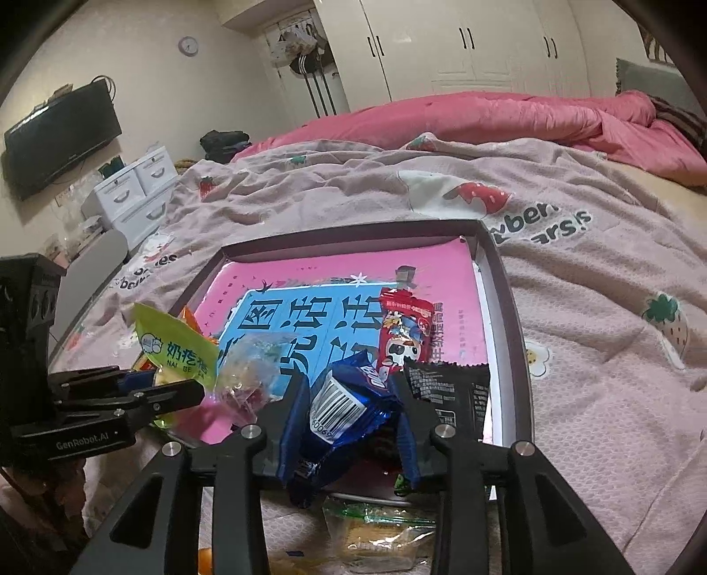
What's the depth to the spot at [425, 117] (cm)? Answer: 49.8
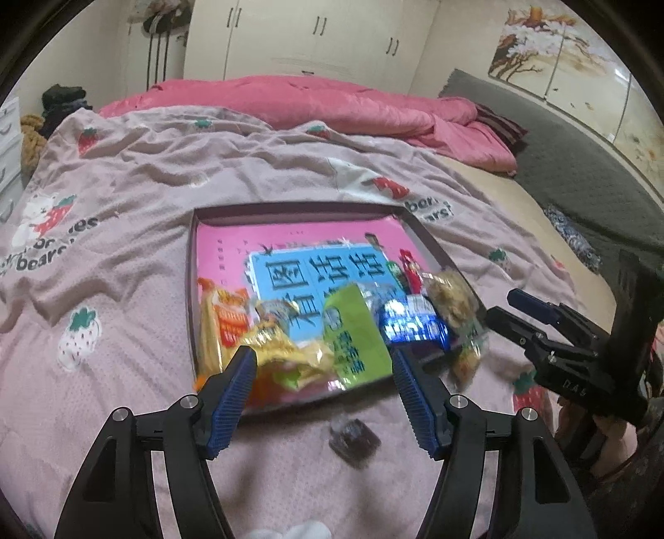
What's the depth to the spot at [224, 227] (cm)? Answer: 28.1
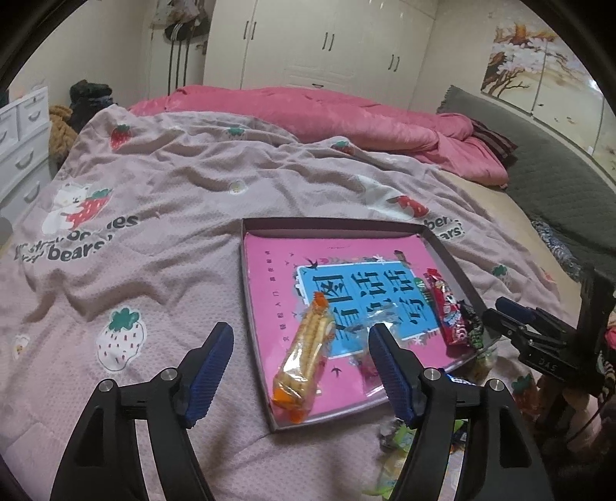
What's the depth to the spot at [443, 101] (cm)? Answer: 154.7
